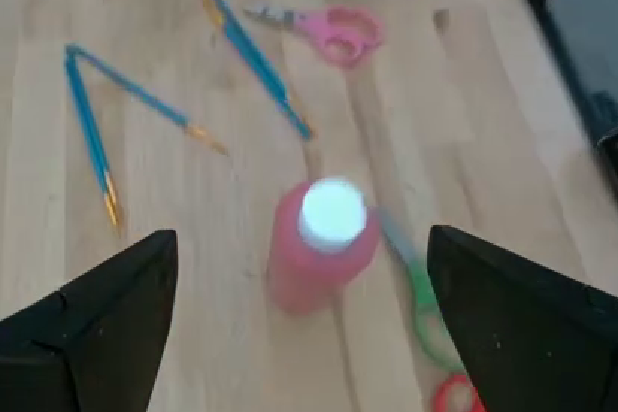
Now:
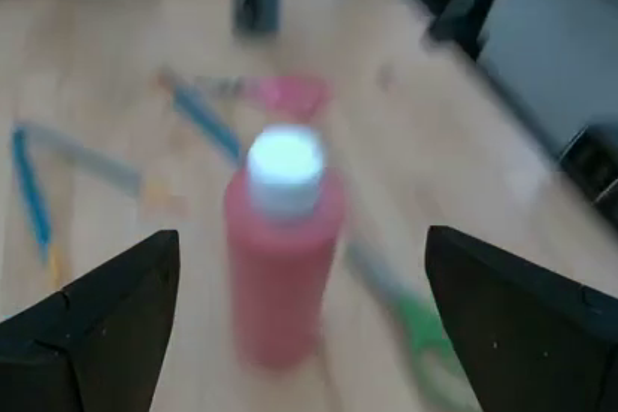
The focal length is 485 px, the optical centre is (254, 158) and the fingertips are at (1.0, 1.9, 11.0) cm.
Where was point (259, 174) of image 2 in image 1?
[308, 221]
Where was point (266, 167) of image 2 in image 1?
[314, 221]
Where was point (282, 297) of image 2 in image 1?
[313, 294]
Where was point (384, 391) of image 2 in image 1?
[384, 342]
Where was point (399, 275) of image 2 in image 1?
[411, 243]
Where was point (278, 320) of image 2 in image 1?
[306, 299]
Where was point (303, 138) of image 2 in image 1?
[350, 188]
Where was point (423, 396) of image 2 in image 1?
[418, 349]
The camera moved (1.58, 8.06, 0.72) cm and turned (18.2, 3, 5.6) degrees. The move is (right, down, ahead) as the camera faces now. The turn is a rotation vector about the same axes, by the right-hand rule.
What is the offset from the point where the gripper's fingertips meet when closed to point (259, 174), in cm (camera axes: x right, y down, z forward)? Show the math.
Same point in image 1: (308, 221)
Lens distortion: small
Without the rotation = (308, 221) rotated by (-18.2, -3, -5.6) degrees = (301, 384)
Parallax in y = 384 - 174 = 210 px
Pixels from centre = 384 - 158 = 226 px
Depth = (focal length * move down - pixels from centre * move ahead) / parallax = (485 * 8.06 - 226 * 0.72) / 210 = (3909.1 - 162.72) / 210 = 3746.38 / 210 = 17.8 cm
Right of the camera = (x - centre x) * depth / focal length = (259 - 254) * 17.8 / 485 = 0.2 cm
Down from the camera = (y - centre y) * depth / focal length = (174 - 158) * 17.8 / 485 = 0.6 cm
Offset = (right, down, depth) - fingertips = (0.2, 0.6, 17.8) - (1.0, 1.9, 11.0) = (-0.8, -1.3, 6.8) cm
Between the fingers? no
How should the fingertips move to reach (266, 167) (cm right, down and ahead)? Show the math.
Same point in image 1: (314, 221)
Lens distortion: small
Without the rotation = (314, 221) rotated by (-18.2, -3, -5.6) degrees = (307, 383)
Parallax in y = 383 - 167 = 216 px
Pixels from centre = 383 - 158 = 225 px
Depth = (focal length * move down - pixels from centre * move ahead) / parallax = (485 * 8.06 - 225 * 0.72) / 216 = (3909.1 - 162) / 216 = 3747.1 / 216 = 17.3 cm
Right of the camera = (x - centre x) * depth / focal length = (266 - 254) * 17.3 / 485 = 0.4 cm
Down from the camera = (y - centre y) * depth / focal length = (167 - 158) * 17.3 / 485 = 0.3 cm
Offset = (right, down, depth) - fingertips = (0.4, 0.3, 17.3) - (1.0, 1.9, 11.0) = (-0.6, -1.6, 6.3) cm
Between the fingers? no
